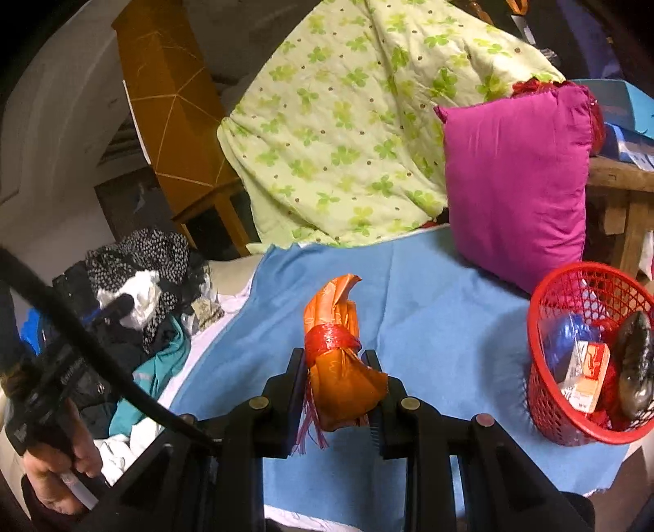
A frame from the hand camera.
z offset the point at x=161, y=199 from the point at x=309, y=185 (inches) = 105
